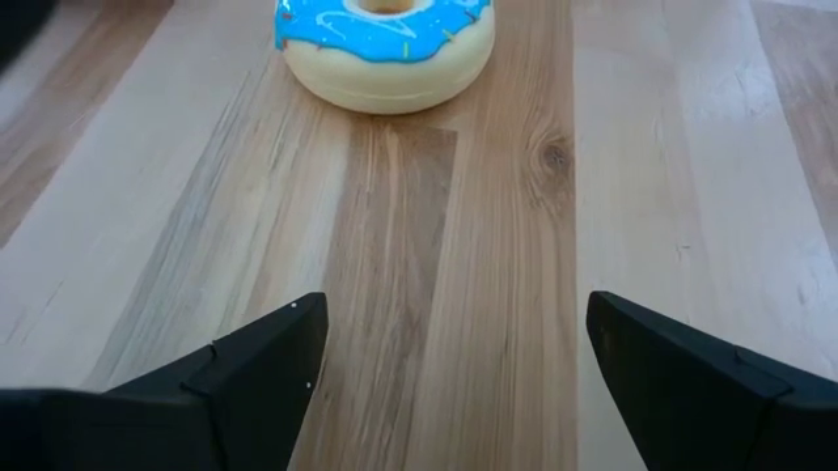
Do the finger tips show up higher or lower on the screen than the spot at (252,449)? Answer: higher
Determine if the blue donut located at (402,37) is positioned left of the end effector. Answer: yes
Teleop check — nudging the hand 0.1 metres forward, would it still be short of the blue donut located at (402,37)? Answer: no
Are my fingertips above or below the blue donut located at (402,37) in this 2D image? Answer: below
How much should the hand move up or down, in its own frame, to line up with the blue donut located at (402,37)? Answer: up by 0.070 metres
